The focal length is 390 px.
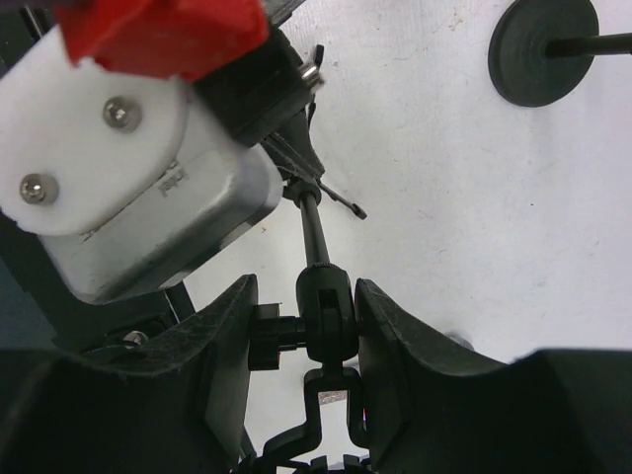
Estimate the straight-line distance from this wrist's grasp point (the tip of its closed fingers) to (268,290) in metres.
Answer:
0.331

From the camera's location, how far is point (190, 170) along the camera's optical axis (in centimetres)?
6.2

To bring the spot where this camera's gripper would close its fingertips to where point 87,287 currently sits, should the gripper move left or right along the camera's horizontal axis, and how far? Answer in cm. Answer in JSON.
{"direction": "left", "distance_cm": 3.7}

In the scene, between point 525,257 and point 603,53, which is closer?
point 603,53

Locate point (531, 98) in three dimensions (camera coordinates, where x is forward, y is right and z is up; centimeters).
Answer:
(41.3, 23.4, 14.7)

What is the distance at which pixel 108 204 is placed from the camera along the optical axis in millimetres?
62

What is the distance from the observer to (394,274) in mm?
492

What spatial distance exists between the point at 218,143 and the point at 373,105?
374 millimetres

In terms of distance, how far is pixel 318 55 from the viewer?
35.7 centimetres

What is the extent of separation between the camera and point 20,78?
6.5 centimetres

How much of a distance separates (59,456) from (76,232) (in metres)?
0.045

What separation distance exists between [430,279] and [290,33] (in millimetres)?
333

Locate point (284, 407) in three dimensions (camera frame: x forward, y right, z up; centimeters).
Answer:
(8.3, -0.6, -3.7)

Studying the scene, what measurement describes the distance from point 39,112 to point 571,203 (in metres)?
0.568

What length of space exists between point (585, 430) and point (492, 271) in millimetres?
530

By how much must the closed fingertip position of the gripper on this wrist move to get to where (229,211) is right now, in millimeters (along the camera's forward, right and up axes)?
(-81, -12, 23)

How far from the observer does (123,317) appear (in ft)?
1.497

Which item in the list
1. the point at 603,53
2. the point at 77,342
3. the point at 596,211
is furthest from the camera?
the point at 596,211

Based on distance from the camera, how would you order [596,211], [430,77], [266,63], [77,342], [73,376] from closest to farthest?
[73,376] → [266,63] → [430,77] → [77,342] → [596,211]

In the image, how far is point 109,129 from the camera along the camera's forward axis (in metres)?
0.061

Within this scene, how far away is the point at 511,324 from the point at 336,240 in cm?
30.0

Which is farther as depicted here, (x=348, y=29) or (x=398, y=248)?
(x=398, y=248)

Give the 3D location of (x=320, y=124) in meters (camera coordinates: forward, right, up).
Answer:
(0.406, 0.007, 0.116)

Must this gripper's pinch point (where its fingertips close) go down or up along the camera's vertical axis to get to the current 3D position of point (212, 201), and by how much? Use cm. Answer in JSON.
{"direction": "up", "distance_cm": 2.4}

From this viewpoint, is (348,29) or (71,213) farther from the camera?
(348,29)

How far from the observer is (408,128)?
0.421m

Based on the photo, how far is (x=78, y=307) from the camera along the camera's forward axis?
0.442m
